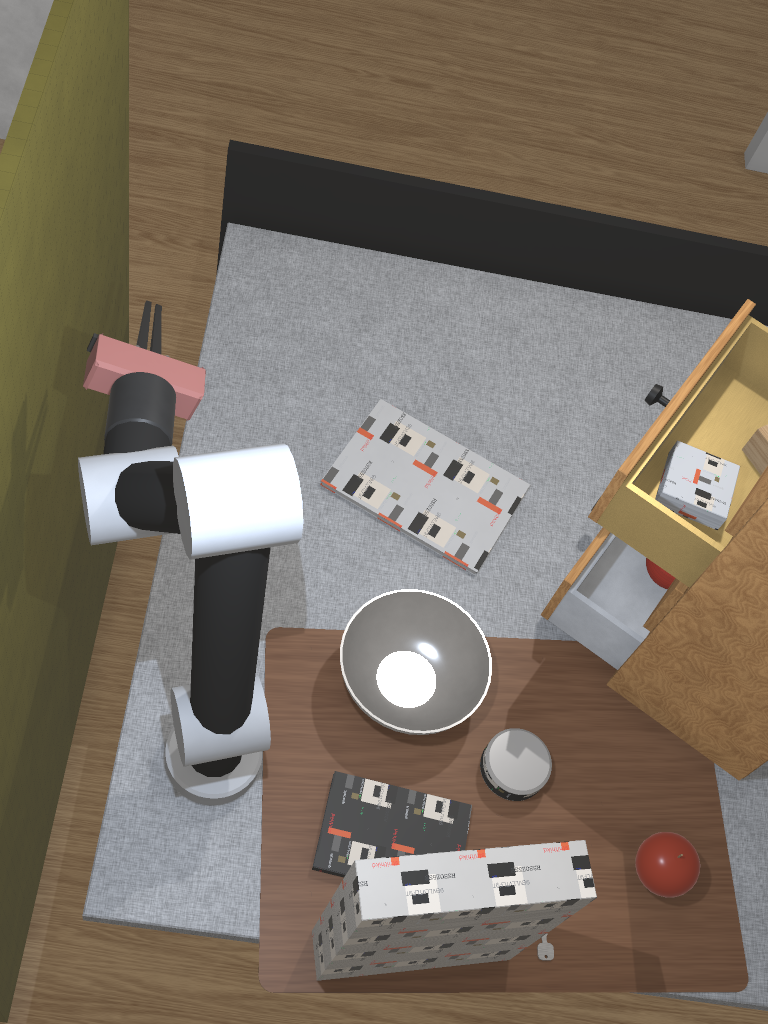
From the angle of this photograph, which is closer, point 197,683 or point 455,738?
point 197,683

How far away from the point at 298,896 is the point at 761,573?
64.1cm

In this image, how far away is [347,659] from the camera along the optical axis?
1.576 meters

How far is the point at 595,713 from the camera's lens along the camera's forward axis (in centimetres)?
164.1

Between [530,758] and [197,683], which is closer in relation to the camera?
[197,683]

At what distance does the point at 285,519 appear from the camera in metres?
1.056

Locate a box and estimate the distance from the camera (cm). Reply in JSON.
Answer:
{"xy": [449, 908], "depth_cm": 116.1}

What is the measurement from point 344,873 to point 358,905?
319 millimetres

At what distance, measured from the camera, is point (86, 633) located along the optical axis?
2.371 meters

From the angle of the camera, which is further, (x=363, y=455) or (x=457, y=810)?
(x=363, y=455)

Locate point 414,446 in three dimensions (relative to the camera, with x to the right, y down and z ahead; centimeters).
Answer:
(4.3, -9.3, 178.5)

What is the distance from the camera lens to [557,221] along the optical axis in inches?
73.87

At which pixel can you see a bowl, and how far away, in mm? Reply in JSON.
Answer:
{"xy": [415, 662], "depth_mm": 1627}

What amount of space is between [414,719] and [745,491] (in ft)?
1.625

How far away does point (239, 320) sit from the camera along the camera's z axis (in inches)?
73.03

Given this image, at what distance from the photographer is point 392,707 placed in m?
1.590

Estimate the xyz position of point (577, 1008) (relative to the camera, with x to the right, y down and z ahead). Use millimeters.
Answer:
(362, 930, 2355)

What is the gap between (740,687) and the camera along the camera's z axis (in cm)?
148.7

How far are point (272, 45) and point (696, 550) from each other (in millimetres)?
2567
